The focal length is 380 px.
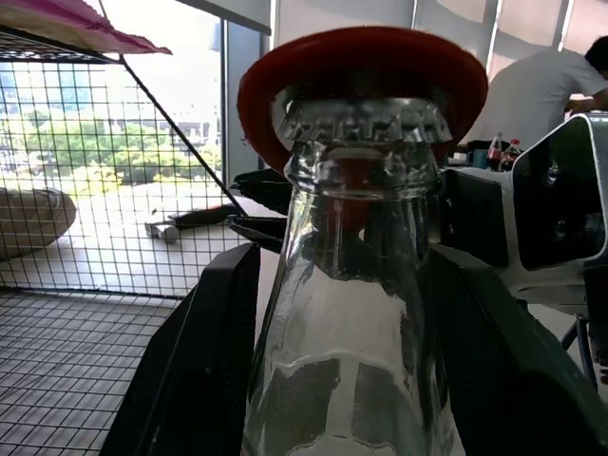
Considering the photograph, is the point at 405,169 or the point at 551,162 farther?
the point at 551,162

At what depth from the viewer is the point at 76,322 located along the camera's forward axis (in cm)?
30.2

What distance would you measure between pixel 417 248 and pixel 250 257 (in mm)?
39

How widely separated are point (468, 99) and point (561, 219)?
82 millimetres

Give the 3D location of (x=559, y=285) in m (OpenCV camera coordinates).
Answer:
(0.107, 0.024, 0.155)

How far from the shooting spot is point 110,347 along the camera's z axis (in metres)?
0.273

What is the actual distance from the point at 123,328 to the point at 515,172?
0.291m

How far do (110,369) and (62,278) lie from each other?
17.5cm

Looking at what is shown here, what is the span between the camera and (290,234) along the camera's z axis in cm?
8.3

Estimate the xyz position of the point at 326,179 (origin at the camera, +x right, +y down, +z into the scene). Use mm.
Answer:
(5, -10, 76)

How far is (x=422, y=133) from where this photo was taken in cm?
7.2

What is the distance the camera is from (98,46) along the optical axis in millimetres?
238

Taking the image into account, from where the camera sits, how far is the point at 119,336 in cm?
28.5

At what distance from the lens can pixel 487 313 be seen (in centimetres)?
6.7

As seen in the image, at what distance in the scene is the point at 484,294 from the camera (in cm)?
7.1

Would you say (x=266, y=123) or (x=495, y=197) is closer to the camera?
(x=266, y=123)

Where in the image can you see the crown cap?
(361, 123)

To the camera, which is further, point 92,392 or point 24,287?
point 24,287
